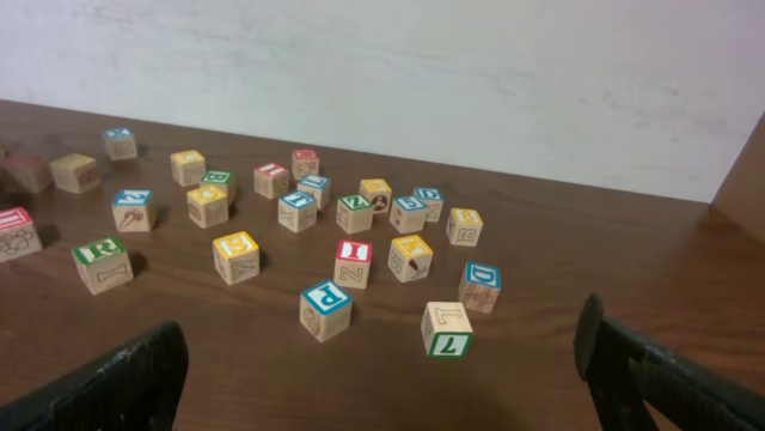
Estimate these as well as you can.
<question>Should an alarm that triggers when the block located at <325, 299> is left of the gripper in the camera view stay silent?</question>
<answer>no</answer>
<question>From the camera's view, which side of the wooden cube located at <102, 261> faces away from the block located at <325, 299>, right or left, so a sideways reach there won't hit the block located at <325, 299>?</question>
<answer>left</answer>
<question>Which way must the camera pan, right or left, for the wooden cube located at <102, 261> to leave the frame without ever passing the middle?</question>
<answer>right</answer>
